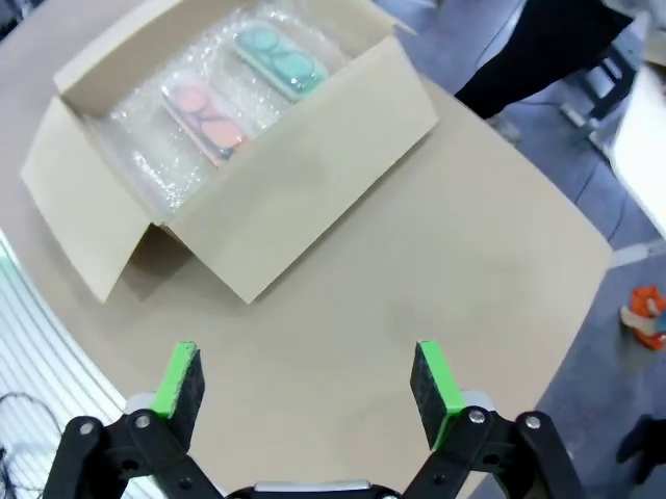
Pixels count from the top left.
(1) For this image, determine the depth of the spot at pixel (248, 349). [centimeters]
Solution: about 41.3 centimeters
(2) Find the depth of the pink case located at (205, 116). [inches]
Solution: about 17.8 inches
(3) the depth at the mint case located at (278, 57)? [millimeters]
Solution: about 447 millimeters
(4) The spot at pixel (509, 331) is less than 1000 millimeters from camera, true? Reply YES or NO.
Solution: YES
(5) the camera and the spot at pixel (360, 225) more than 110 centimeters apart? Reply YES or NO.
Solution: NO
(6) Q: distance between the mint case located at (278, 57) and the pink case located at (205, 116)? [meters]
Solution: about 0.124 meters
